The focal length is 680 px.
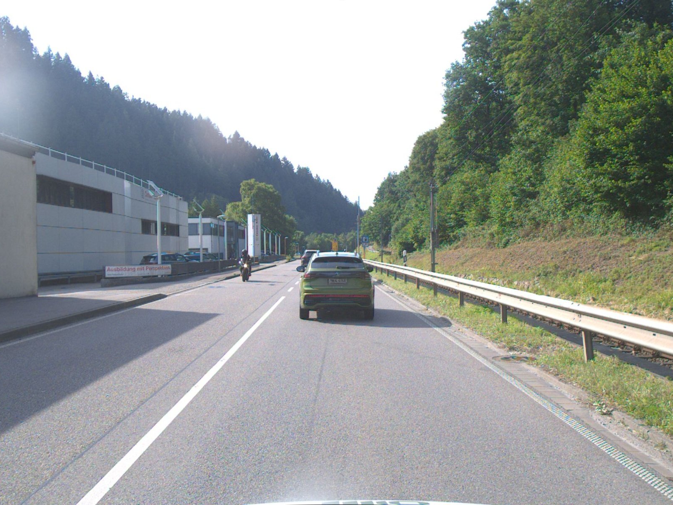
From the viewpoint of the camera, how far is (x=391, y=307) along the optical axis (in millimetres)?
19144

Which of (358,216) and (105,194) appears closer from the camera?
(105,194)

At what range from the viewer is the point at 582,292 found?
27201mm

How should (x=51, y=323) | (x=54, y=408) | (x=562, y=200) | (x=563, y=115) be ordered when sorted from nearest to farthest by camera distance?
(x=54, y=408) → (x=51, y=323) → (x=562, y=200) → (x=563, y=115)

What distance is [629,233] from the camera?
31935 millimetres

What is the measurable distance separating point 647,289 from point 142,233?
1748 inches

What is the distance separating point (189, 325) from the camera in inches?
563

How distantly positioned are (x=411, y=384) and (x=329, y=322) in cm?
720

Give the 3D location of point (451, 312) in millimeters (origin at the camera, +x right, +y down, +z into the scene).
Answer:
(2685, 1338, 15878)

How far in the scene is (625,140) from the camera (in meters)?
29.6

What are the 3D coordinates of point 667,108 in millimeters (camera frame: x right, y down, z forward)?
(13798, -5707, 28188)

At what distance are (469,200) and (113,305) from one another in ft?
194

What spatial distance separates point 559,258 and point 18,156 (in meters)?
25.8

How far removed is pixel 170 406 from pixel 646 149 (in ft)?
90.1

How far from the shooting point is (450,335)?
505 inches

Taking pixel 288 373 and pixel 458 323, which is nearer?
pixel 288 373

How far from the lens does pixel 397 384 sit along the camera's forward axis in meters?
8.03

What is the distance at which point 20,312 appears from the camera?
15.4 meters

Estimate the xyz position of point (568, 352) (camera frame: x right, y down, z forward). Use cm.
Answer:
(325, 133, 953)

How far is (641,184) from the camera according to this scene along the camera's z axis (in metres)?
29.7

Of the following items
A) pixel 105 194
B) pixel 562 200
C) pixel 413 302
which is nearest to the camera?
pixel 413 302

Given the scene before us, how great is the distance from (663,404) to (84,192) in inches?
1723
